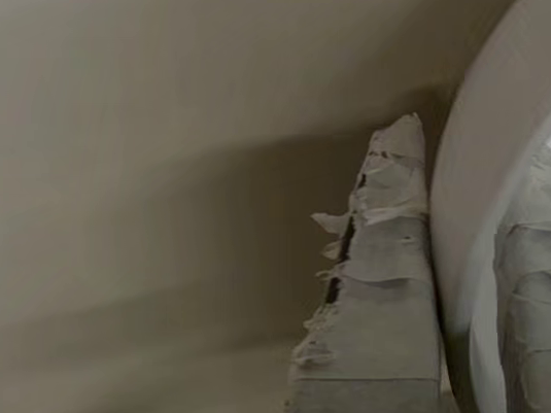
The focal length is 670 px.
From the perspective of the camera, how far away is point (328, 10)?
0.433 feet

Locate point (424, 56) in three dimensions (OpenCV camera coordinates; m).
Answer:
(0.031, -0.032, 0.137)

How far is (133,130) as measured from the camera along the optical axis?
146 millimetres

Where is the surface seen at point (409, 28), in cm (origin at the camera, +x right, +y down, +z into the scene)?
(2.7, -3.7, 13.4)

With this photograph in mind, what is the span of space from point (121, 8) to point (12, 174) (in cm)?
4.3

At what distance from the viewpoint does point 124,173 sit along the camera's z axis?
0.151 metres

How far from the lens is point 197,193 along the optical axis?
15.5 cm

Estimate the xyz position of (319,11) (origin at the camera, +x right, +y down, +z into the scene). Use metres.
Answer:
(0.009, -0.039, 0.132)

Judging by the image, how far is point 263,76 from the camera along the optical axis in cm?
13.9

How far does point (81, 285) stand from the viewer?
0.167 meters

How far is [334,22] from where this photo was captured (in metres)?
0.133

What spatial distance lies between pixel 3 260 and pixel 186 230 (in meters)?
0.040

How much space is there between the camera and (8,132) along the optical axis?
0.144 meters

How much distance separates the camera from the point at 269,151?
5.87 inches
